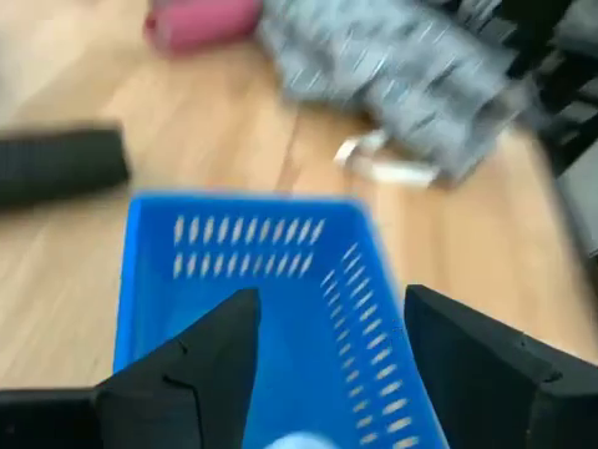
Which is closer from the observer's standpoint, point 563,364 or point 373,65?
point 563,364

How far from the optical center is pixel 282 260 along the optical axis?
0.213 meters

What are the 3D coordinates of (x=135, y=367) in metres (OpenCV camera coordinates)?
(-0.026, 0.023, 0.064)

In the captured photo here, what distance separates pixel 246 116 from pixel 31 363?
0.721 feet

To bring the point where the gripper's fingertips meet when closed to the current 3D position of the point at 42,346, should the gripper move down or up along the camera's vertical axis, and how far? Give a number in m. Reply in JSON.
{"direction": "down", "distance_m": 0.036}

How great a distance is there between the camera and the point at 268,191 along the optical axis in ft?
0.903

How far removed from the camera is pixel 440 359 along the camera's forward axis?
8.6 cm

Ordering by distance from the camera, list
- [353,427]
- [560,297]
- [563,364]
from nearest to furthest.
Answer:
[563,364], [353,427], [560,297]

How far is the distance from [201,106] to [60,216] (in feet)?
0.453

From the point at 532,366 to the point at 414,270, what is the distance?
7.94 inches

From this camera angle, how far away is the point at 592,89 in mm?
575

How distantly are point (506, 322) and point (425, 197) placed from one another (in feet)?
0.342

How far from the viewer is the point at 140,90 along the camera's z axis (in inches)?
12.35

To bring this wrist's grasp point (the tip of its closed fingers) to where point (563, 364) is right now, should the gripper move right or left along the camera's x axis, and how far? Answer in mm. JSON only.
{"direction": "right", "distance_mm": 32}

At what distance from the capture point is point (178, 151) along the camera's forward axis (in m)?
0.281

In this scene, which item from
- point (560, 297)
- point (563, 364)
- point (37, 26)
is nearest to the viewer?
point (563, 364)

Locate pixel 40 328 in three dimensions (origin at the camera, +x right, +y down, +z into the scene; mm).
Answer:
(-123, 49, 189)

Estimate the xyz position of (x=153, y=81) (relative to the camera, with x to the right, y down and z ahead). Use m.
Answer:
(-0.117, -0.115, 0.324)

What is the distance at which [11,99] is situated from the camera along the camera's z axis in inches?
10.95

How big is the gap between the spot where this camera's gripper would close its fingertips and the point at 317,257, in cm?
10.5

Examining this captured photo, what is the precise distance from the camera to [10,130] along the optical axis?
0.260 metres

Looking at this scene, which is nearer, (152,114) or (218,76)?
(152,114)

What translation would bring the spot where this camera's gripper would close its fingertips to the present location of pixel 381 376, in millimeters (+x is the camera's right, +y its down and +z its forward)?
(25, 43, 58)

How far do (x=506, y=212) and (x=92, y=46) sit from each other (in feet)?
1.192

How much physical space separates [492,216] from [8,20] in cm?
42.5

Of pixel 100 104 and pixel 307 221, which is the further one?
pixel 100 104

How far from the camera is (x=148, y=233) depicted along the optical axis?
0.590 ft
